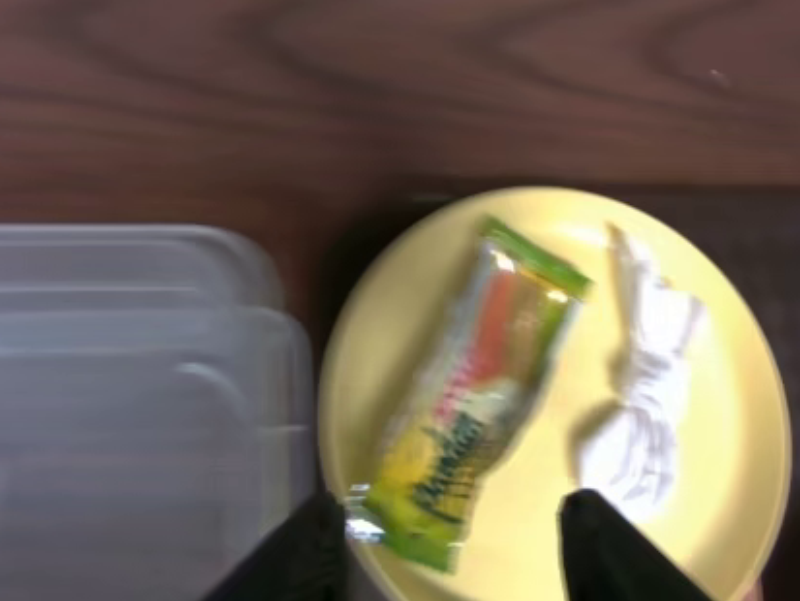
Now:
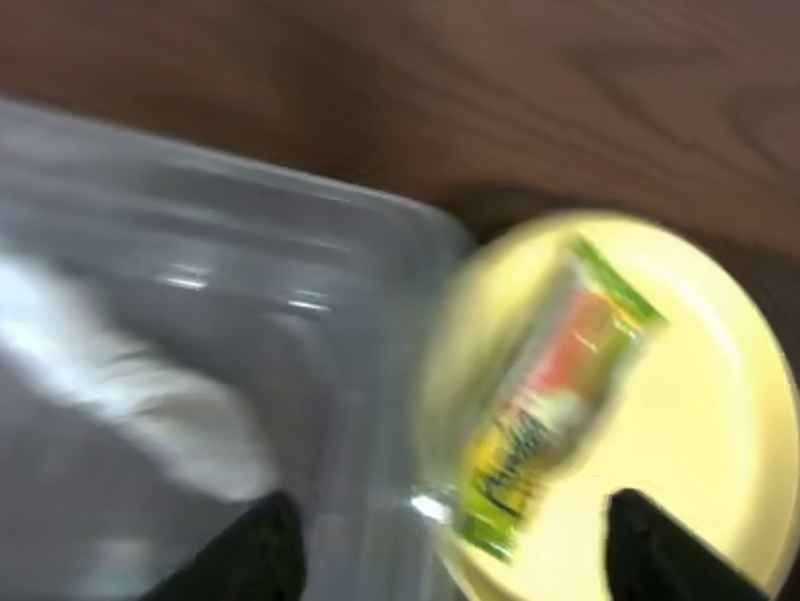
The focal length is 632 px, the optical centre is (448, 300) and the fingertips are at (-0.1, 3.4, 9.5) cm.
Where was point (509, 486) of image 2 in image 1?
[445, 492]
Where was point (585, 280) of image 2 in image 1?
[502, 260]
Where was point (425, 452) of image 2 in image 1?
[344, 476]
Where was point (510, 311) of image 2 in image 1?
[423, 311]
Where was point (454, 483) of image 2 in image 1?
[386, 501]
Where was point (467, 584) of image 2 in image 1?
out of view
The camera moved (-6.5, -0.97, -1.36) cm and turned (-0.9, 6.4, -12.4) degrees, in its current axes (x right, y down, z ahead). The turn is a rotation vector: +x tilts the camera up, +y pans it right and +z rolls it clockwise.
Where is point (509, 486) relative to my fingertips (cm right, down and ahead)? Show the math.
Match in image 1: (445, 492)
Lens distortion: small
Corrected for the turn = (445, 492) rotated by (0.9, -6.4, 12.4) degrees = (334, 470)
Parallax in x = 334 - 509 = -175 px
Pixels from centre = 334 - 448 = -114 px
Depth = (focal length × move right - pixels from centre × move ahead) / parallax = (632 × (-6.5) - (-114) × (-1.36)) / (-175) = (-4108 - 155.04) / (-175) = -4263.04 / (-175) = 24.4 cm
Right of the camera = (x - centre x) × depth / focal length = (509 - 448) × 24.4 / 632 = 2.4 cm
Down from the camera = (y - centre y) × depth / focal length = (486 - 300) × 24.4 / 632 = 7.2 cm
Offset = (right, down, depth) - fingertips = (2.4, 7.2, 24.4) - (-0.1, 3.4, 9.5) = (2.5, 3.8, 14.9) cm
Between the fingers? no
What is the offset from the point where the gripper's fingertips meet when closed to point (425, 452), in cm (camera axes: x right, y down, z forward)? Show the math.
Match in image 1: (344, 476)
Lens distortion: small
Corrected for the turn = (344, 476) rotated by (0.9, -6.4, 12.4) degrees = (235, 435)
Parallax in x = 235 - 425 = -190 px
Pixels from centre = 235 - 448 = -213 px
Depth = (focal length × move right - pixels from centre × move ahead) / parallax = (632 × (-6.5) - (-213) × (-1.36)) / (-190) = (-4108 - 289.68) / (-190) = -4397.68 / (-190) = 23.1 cm
Right of the camera = (x - centre x) × depth / focal length = (425 - 448) × 23.1 / 632 = -0.8 cm
Down from the camera = (y - centre y) × depth / focal length = (452 - 300) × 23.1 / 632 = 5.6 cm
Offset = (right, down, depth) - fingertips = (-0.8, 5.6, 23.1) - (-0.1, 3.4, 9.5) = (-0.7, 2.2, 13.6) cm
Between the fingers? no
